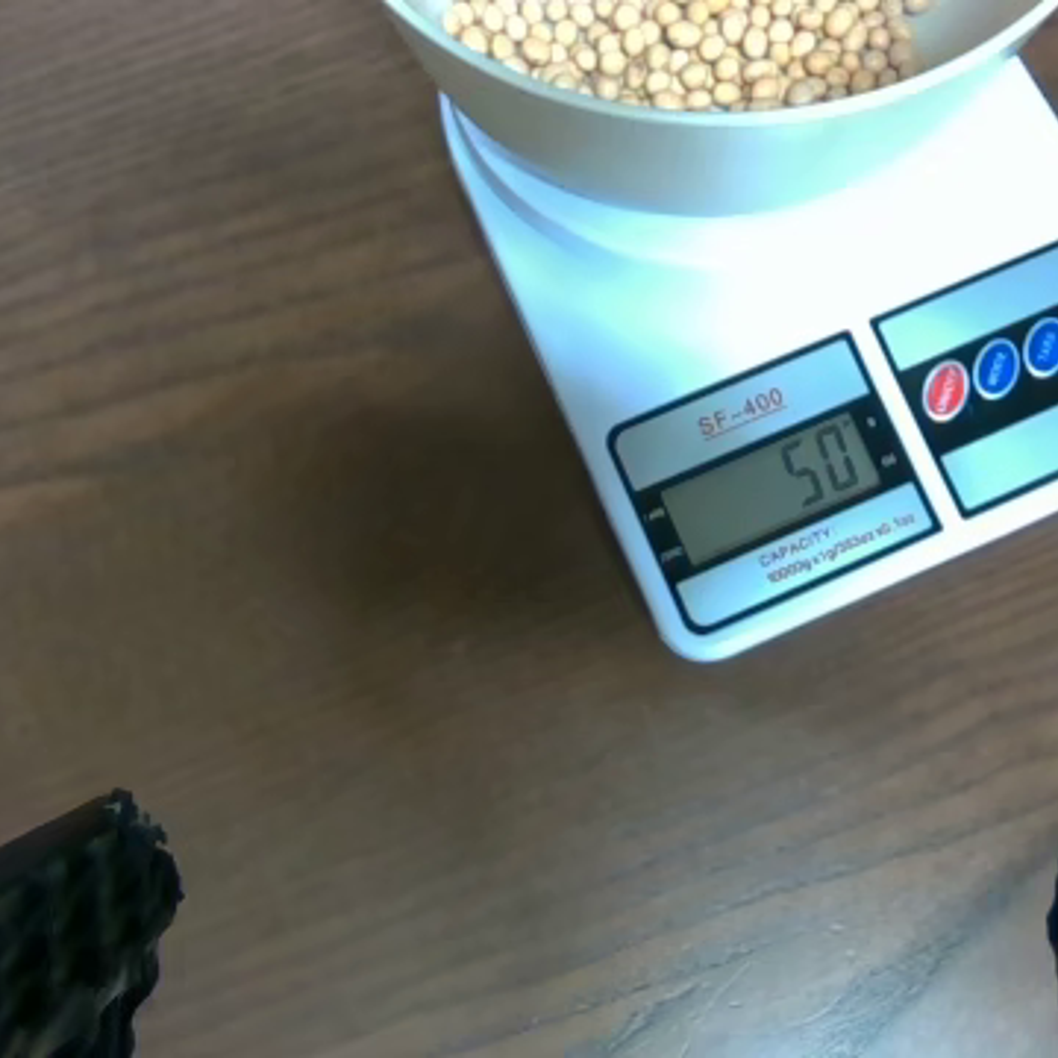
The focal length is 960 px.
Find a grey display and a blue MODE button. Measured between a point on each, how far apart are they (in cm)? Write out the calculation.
Grey display: pixel (809, 468), depth: about 23.4 cm
Blue MODE button: pixel (1044, 348), depth: about 23.9 cm
Gap in the image plane: about 6.8 cm
Depth gap = 23.9 - 23.4 = 0.5 cm
Distance = sqrt(gap in the image plane^2 + depth gap^2) = sqrt(6.8^2 + 0.5^2) = 6.8 cm
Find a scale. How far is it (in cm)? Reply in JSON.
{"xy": [868, 368], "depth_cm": 23.8}
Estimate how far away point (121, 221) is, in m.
0.276
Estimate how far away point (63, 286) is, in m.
0.272
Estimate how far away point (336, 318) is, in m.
0.267
